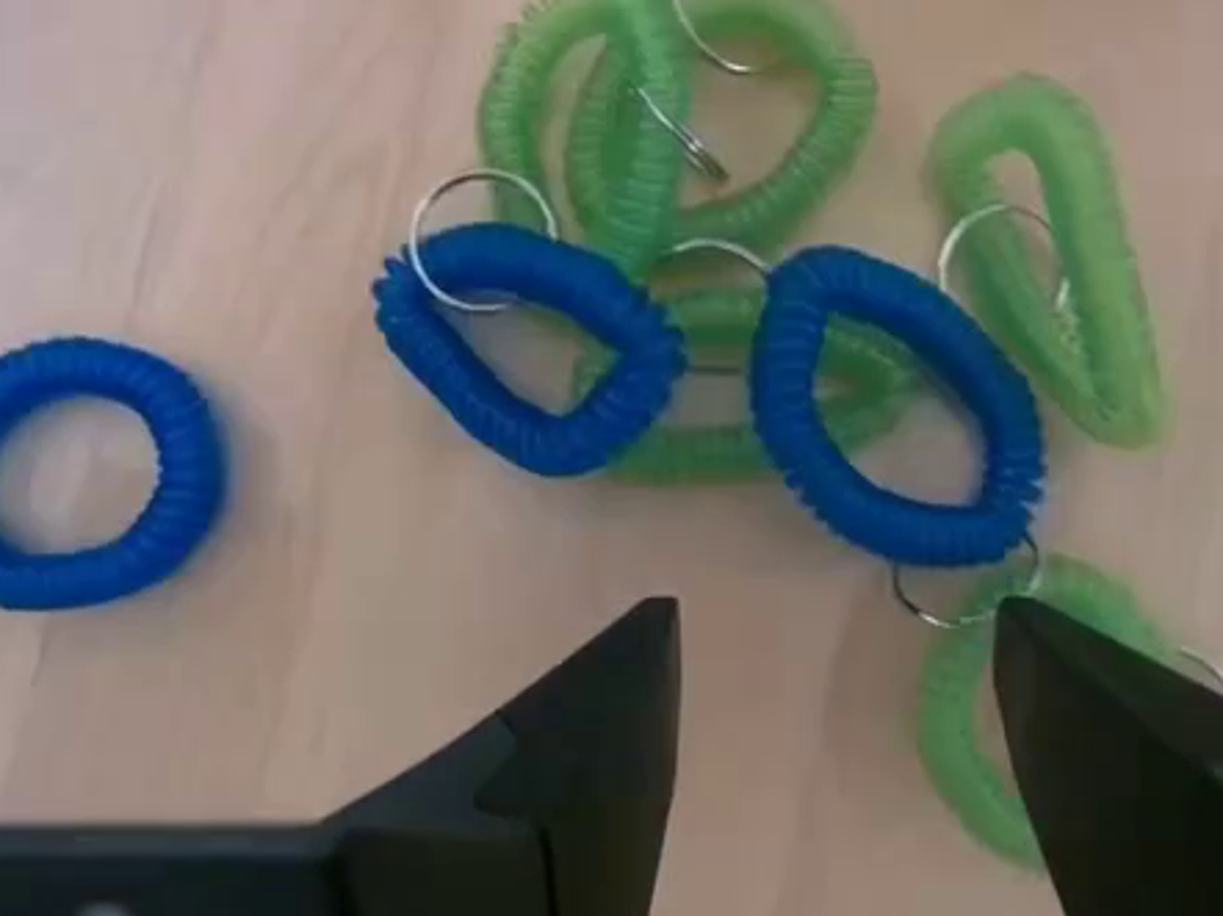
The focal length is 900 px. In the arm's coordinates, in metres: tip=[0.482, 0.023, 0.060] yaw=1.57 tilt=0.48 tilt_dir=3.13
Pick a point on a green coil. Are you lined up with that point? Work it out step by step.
Green coil: at (1086, 350)
Going straight down, the gripper lands at: (796, 638)
Gap right in the picture ≈ 0.047 m
Gap up in the picture ≈ 0.048 m
Picture right, in the arm's axes = (cos(yaw), sin(yaw)) = (cos(1.57), sin(1.57)) = (0.001, 1.000)
Picture up, in the arm's axes = (-sin(yaw), cos(yaw)) = (-1.000, 0.001)
Move = gap right × picture right + gap up × picture up = 0.047 × (0.001, 1.000) + 0.048 × (-1.000, 0.001) = (-0.048, 0.047) m
Target = tip + move = (0.482, 0.023) + (-0.048, 0.047) = (0.434, 0.070) m
Distance to move = √((-0.048)² + 0.047²) = 0.067 m
Lined up (within 0.02 m)? 0.067 ≥ 0.02, so no
